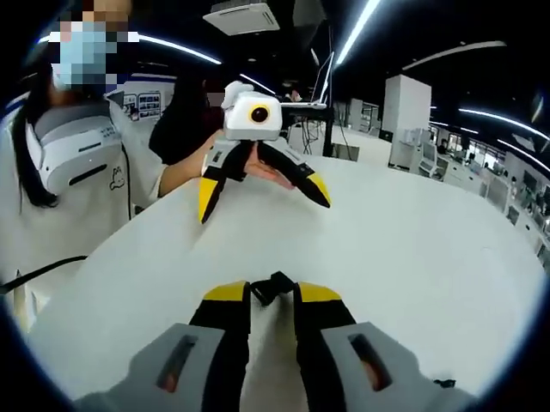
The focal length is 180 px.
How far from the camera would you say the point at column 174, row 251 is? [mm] Roughly 164 millimeters from the viewpoint.
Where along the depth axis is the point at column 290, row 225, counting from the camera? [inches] Depth: 8.5 inches.
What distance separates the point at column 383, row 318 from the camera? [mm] Roughly 101 millimeters.
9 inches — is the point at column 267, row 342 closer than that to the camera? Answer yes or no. yes
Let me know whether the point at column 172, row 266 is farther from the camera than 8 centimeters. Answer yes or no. yes
